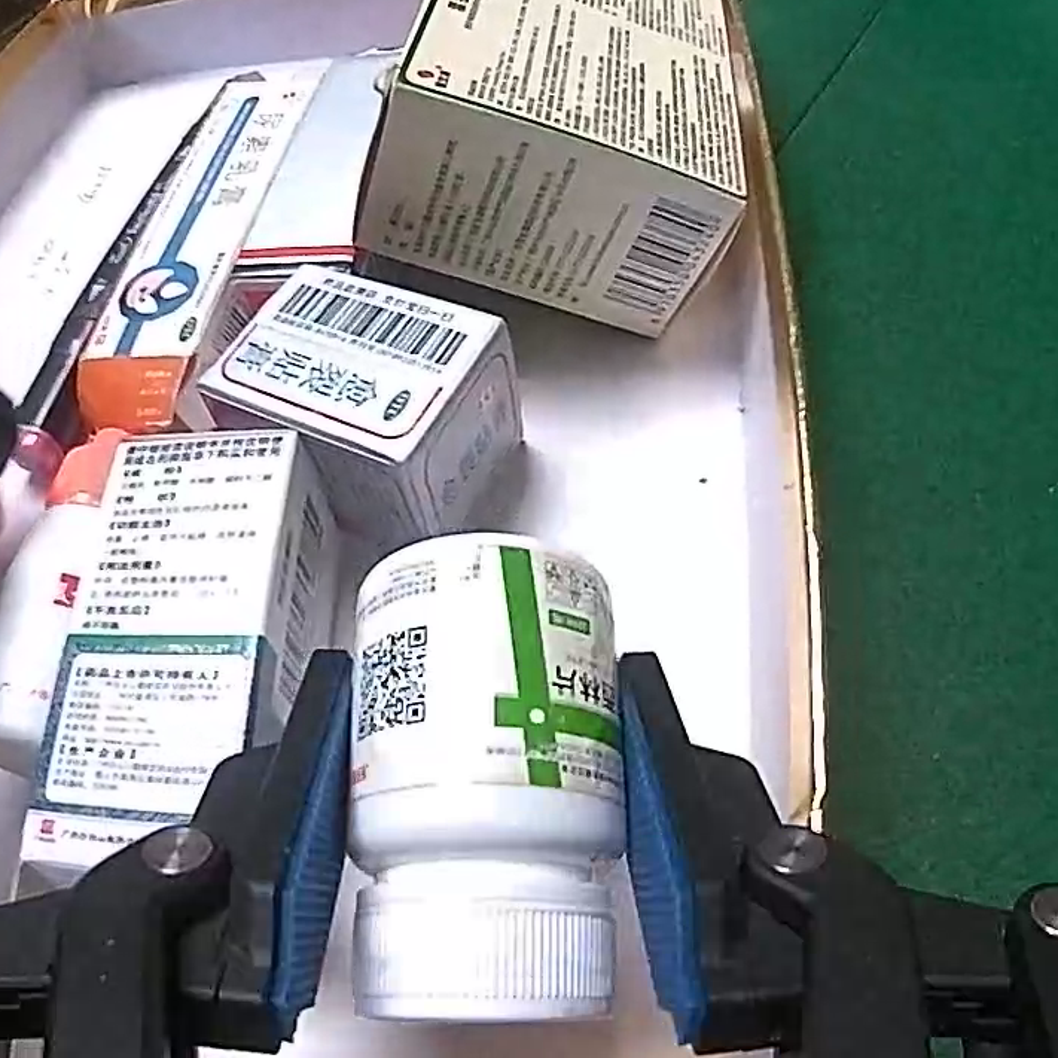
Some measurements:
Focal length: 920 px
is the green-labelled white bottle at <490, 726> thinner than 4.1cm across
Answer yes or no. Yes.
